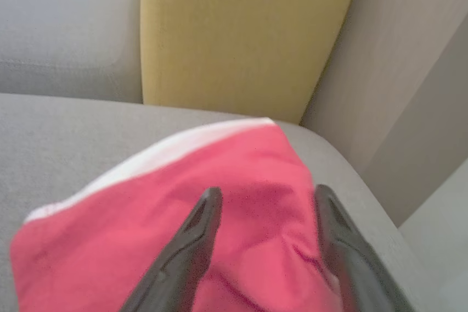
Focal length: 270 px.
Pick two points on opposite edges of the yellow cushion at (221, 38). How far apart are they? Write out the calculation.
Actual span ≈ 31.3 cm
Edge pixels: (140, 38), (336, 38)
Apparent span = 336 − 140 = 196 px
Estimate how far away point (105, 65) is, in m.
0.46
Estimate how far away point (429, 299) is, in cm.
25.1
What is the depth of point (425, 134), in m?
0.42
